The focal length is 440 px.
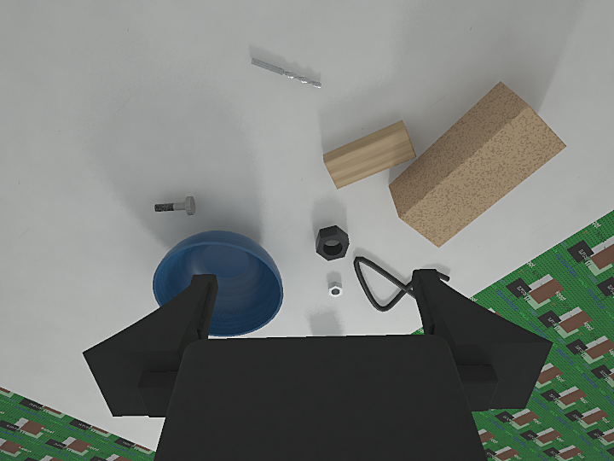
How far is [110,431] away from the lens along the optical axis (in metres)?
0.70

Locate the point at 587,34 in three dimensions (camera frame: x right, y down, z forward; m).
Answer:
(0.232, -0.162, 0.368)

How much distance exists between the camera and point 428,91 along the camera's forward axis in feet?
1.29

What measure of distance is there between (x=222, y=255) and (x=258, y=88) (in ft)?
0.63

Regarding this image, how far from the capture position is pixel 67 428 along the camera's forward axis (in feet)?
6.52

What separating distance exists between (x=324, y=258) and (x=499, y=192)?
187 millimetres

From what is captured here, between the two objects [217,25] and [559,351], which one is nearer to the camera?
[217,25]

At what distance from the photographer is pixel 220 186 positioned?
44.5 cm

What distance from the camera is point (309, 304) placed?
0.54 m

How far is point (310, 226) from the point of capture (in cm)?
47.6

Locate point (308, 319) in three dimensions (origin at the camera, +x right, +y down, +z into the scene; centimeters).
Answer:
(0.2, 11.3, 56.0)

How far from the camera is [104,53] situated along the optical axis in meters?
0.37

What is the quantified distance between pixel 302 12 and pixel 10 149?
0.30 meters

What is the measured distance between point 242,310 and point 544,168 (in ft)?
1.15

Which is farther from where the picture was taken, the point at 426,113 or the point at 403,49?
the point at 426,113

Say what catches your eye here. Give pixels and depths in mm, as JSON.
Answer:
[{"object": "box", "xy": [473, 165], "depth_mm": 370}, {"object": "bowl", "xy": [236, 277], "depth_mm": 511}, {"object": "nut", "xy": [335, 249], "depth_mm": 485}, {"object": "bolt", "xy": [178, 206], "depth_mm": 443}, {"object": "block", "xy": [369, 154], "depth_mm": 407}]

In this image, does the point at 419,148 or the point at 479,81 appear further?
the point at 419,148

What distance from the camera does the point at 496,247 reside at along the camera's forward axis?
498 mm
